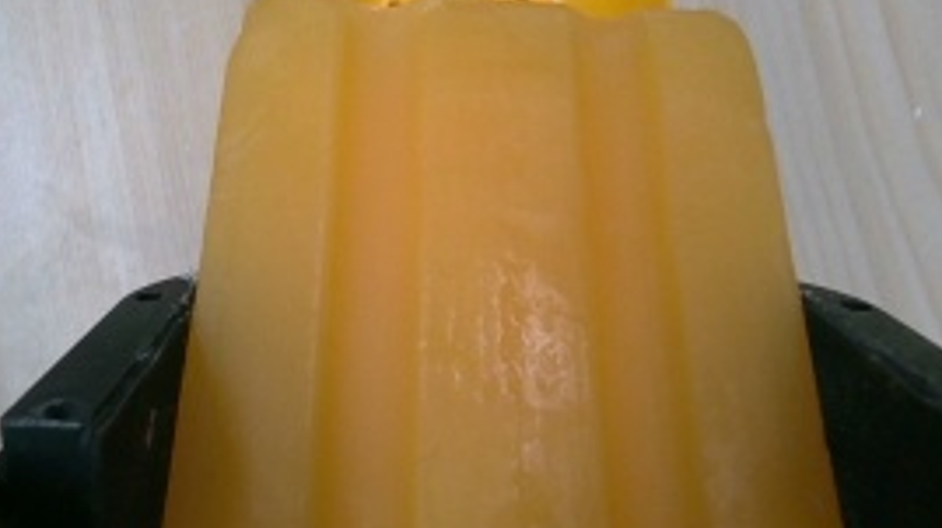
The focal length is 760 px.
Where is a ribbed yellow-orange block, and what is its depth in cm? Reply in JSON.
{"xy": [502, 473], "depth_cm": 7.3}
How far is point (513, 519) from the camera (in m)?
0.072
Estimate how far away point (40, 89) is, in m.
0.209
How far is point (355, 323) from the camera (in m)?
0.078
